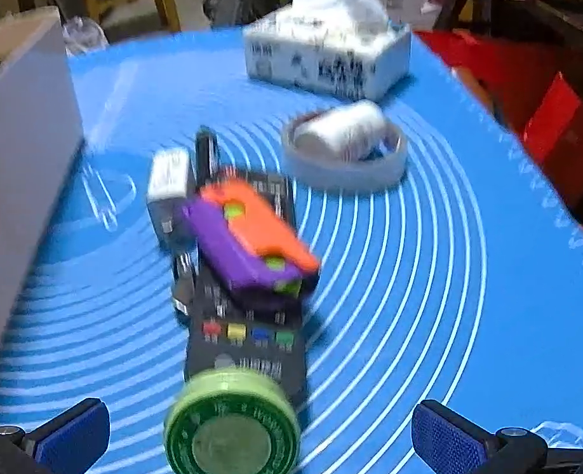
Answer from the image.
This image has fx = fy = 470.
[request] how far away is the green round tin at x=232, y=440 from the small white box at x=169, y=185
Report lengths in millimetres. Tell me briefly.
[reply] roughly 155 millimetres
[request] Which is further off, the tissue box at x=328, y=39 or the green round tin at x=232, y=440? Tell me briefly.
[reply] The tissue box is further away.
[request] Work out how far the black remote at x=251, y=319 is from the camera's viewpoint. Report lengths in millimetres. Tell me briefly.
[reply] 202 millimetres from the camera.
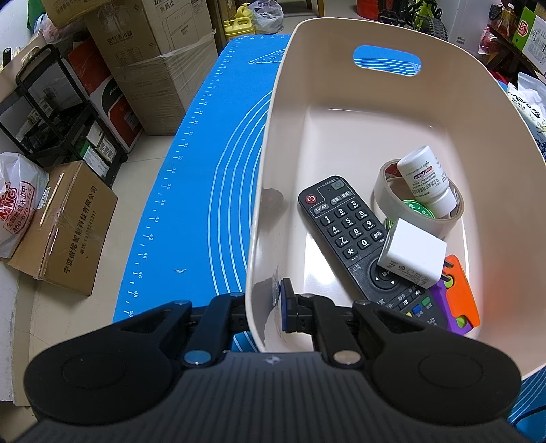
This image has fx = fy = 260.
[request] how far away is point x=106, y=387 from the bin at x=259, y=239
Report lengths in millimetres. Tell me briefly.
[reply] roughly 77 millimetres
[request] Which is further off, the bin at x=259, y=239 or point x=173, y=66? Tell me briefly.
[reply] Point x=173, y=66 is further away.
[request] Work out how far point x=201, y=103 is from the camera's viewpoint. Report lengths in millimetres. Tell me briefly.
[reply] 317 millimetres from the camera.
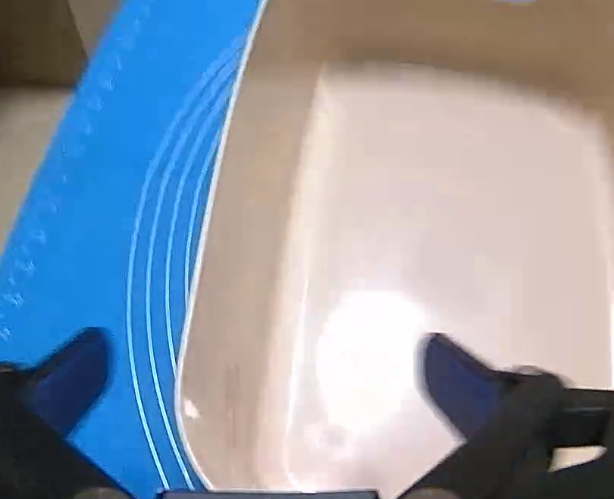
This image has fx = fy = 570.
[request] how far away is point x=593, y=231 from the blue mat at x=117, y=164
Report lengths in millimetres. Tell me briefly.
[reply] roughly 272 millimetres
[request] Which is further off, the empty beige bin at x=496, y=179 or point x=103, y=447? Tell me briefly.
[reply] The empty beige bin at x=496, y=179 is further away.
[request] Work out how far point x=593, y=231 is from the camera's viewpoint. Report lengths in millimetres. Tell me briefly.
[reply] 285 millimetres from the camera.
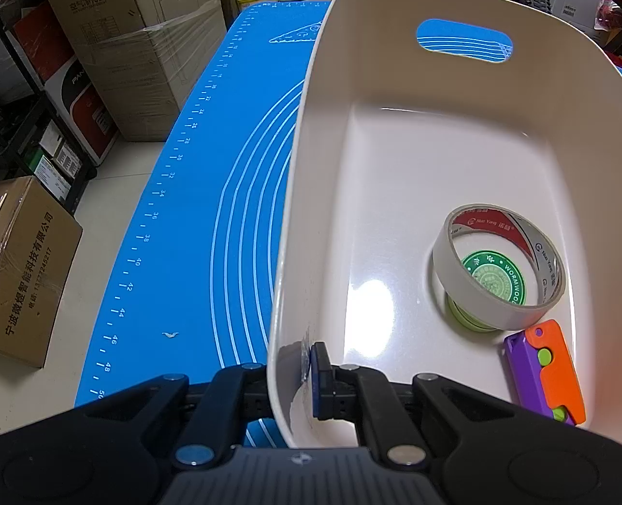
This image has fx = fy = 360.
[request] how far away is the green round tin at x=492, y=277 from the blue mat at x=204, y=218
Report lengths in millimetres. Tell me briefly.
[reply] roughly 199 millimetres
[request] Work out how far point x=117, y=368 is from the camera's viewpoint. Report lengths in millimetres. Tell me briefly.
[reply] 205 millimetres from the camera.
